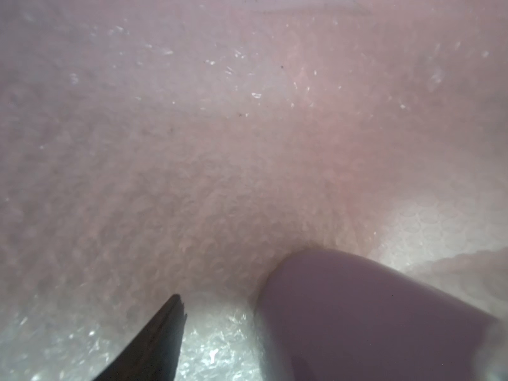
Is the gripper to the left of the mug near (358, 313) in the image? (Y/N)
Y
